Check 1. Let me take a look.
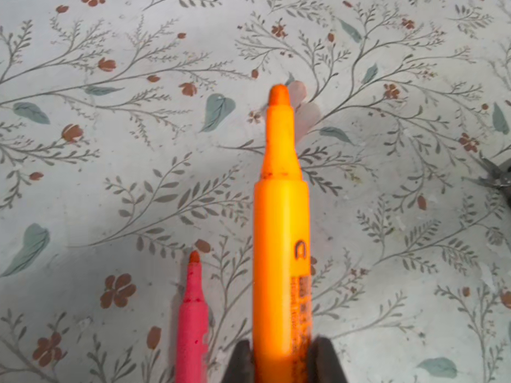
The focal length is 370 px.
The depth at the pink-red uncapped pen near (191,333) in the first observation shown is 18.9 cm.
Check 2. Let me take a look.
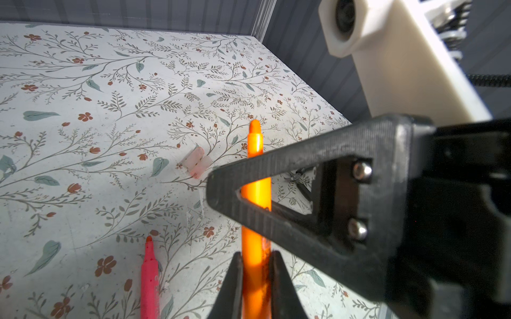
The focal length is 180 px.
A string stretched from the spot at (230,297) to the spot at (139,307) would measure 17.1 cm.
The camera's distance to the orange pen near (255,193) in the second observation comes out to 7.9 cm.
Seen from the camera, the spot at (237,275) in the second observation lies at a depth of 7.2 cm.
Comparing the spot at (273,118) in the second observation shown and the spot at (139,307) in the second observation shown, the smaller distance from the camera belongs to the spot at (139,307) in the second observation shown.
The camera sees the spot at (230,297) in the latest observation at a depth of 6.2 cm.
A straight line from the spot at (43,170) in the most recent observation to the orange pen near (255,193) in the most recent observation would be 26.9 cm long.
